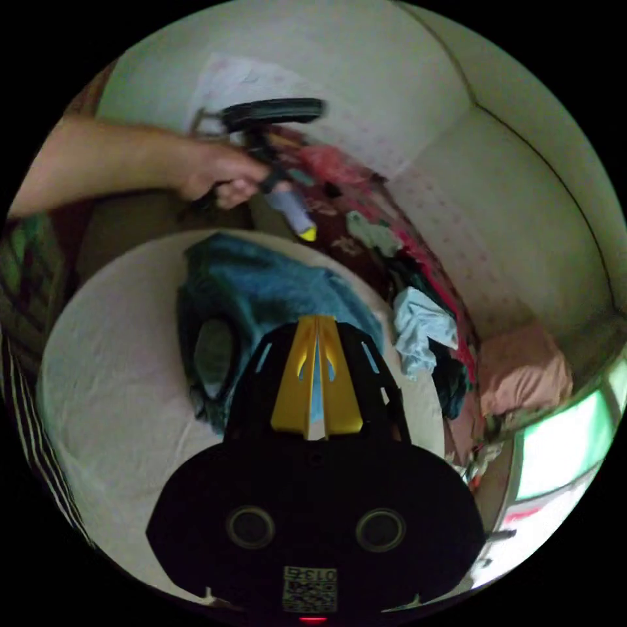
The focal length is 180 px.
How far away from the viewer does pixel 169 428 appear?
0.192 m

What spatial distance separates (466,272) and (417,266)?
6.289ft

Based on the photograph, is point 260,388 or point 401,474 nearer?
point 401,474

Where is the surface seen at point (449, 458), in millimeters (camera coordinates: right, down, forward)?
(647, 661, 568)

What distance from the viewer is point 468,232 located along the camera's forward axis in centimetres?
161.0

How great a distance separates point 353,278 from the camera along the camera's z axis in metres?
0.570

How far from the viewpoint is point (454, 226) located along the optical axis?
1.724m

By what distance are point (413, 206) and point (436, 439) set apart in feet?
8.827

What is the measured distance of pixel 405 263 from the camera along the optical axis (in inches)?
25.84

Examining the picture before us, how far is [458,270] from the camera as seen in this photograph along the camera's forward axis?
5.993ft

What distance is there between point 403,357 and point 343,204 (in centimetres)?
94.3

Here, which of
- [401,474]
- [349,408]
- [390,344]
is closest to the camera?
[401,474]

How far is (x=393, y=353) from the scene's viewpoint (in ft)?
1.702

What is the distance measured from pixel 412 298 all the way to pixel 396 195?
8.226 ft

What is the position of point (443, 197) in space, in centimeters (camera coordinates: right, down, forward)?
(169.1, -158.6, 169.9)

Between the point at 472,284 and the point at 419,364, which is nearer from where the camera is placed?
the point at 419,364

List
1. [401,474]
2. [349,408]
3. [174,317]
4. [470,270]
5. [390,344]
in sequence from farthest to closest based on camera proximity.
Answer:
[470,270] → [390,344] → [174,317] → [349,408] → [401,474]

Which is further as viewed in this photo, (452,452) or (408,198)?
(408,198)

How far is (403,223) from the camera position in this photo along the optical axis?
5.930ft

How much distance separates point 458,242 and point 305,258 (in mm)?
2363

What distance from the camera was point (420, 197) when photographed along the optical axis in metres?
1.924

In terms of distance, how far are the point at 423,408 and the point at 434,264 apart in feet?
6.217

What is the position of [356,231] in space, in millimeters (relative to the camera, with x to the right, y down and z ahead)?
(213, -446, 851)
